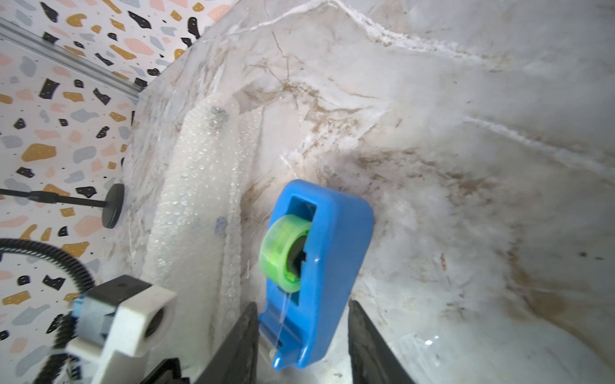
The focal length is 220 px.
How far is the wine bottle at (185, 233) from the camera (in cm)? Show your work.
Real span ≈ 9.0 cm
Opposite edges: (151, 230), (241, 240)
Span in pixels = √((241 - 151)² + (240 - 230)²) = 91 px
Depth = focal length · real span / span in pixels = 220 · 9.0 / 91 = 21.8 cm
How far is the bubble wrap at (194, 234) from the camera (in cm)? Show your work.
Real span ≈ 9.0 cm
Opposite edges: (151, 230), (240, 240)
Span in pixels = √((240 - 151)² + (240 - 230)²) = 90 px
Depth = focal length · real span / span in pixels = 220 · 9.0 / 90 = 22.0 cm
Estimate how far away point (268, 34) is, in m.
0.29
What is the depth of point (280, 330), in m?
0.15
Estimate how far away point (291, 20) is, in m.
0.27
